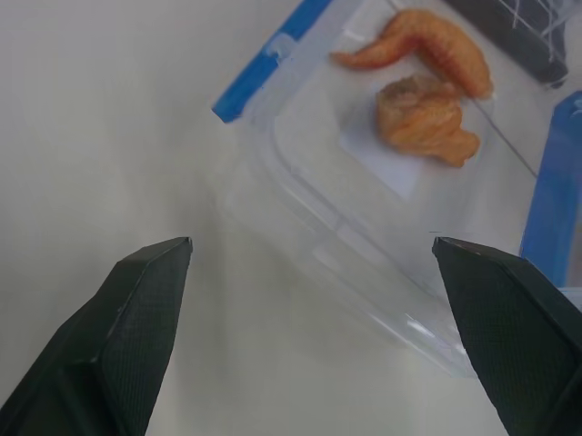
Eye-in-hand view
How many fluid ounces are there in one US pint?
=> There are 16 US fluid ounces in one US pint.
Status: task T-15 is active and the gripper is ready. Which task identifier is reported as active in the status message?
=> The active task identifier is T-15.
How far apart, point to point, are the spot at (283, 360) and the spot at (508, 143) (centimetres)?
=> Approximately 19.2 centimeters
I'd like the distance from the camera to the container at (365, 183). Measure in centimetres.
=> Approximately 17.4 centimeters
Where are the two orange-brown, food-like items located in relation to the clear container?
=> Inside the clear container.
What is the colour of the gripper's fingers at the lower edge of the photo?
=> Dark grey or black.
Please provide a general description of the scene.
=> A clear plastic container with blue parts at its edges rests on a plain pale surface and holds two orange-brown items that resemble pieces of food. Two dark gripper fingers extend into view from the lower corners, and a dark object with pale wire-like lines is partly visible at the upper right.
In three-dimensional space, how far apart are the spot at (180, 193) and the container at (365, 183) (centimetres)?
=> Approximately 8.7 centimeters
